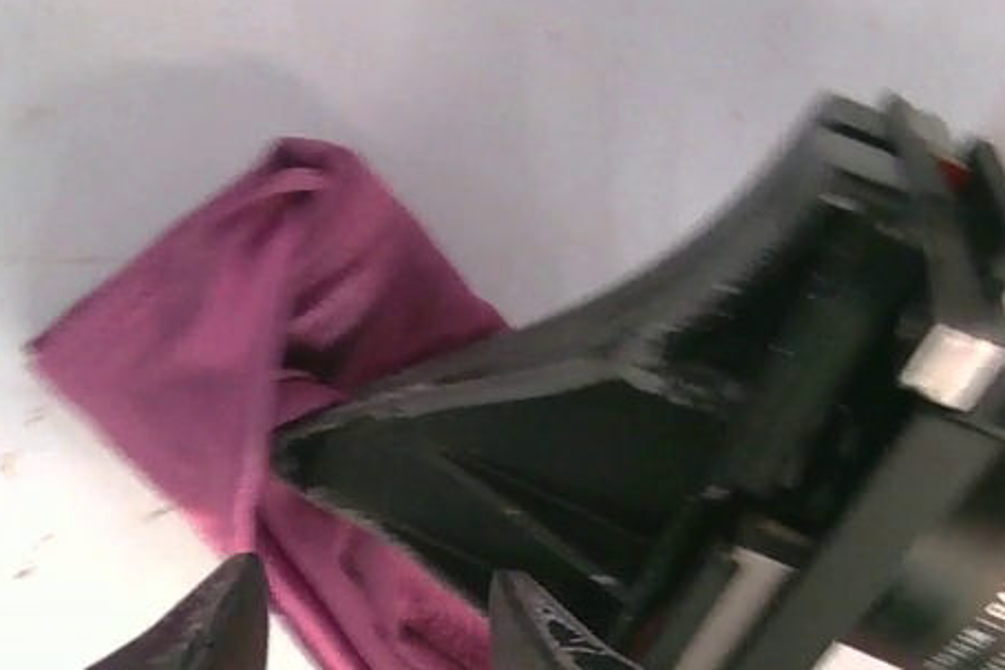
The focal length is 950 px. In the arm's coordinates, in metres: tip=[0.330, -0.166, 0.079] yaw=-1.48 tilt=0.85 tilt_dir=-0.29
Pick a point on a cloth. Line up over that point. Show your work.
Cloth: at (294, 292)
Spot straight below the gripper: (250, 525)
Gap right in the picture ≈ 0.001 m
Gap up in the picture ≈ 0.049 m
Picture right, in the arm's axes = (cos(yaw), sin(yaw)) = (cos(-1.48), sin(-1.48)) = (0.091, -0.996)
Picture up, in the arm's axes = (-sin(yaw), cos(yaw)) = (0.996, 0.091)
Move = gap right * picture right + gap up * picture up = 0.001 * (0.091, -0.996) + 0.049 * (0.996, 0.091) = (0.049, 0.003) m
New position = tip + move = (0.330, -0.166) + (0.049, 0.003) = (0.379, -0.163) m
Distance to move = sqrt(0.049^2 + 0.003^2) = 0.049 m
Lined up before moving (within 0.02 m)? 0.049 >= 0.02, so no
